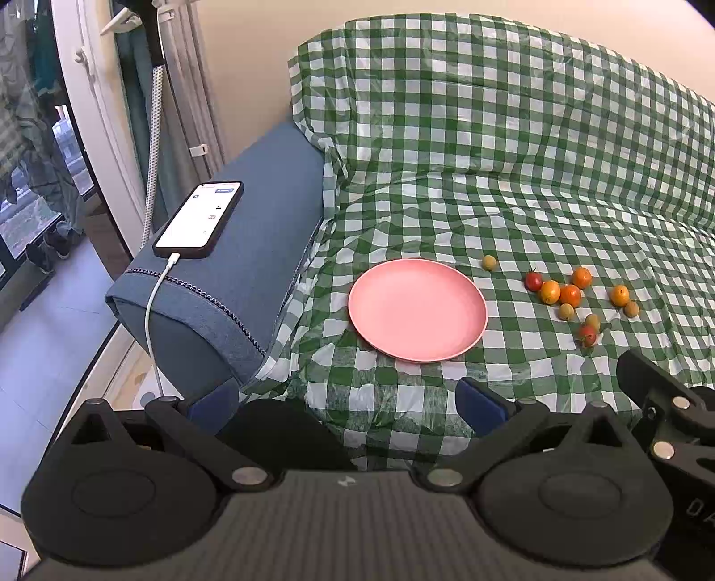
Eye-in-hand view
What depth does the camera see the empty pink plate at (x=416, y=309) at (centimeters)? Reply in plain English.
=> From the lens, the empty pink plate at (x=416, y=309) is about 49.0 cm away.
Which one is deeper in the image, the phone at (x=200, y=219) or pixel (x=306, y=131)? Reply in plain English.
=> Of pixel (x=306, y=131) and the phone at (x=200, y=219), the camera is farther from pixel (x=306, y=131).
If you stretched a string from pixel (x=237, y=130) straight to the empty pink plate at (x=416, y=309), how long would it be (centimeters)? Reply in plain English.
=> The 3D distance between pixel (x=237, y=130) and the empty pink plate at (x=416, y=309) comes to 95.3 cm.
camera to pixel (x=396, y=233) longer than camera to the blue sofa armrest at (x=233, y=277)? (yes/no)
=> Yes
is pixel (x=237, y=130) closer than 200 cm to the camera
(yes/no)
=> Yes
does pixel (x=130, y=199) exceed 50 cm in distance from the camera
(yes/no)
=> Yes
